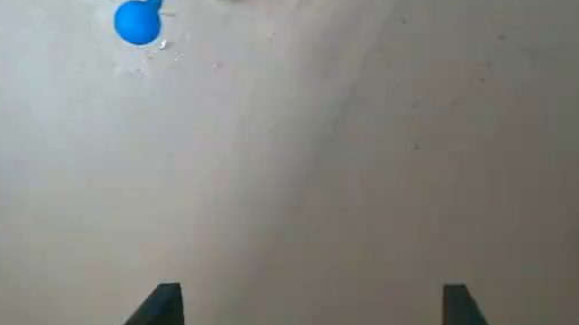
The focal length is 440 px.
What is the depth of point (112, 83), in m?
0.550
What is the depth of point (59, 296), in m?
0.597
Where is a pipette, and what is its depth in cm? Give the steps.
Pixel: (137, 22)
Endpoints: (114, 19), (160, 19)
Span in the image = 160 − 114 = 46 px
Physical span ≈ 3.4 cm
Depth = focal length × physical span / span in the image = 440 × 3.4 / 46 = 32.5 cm
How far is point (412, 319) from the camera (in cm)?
59.5
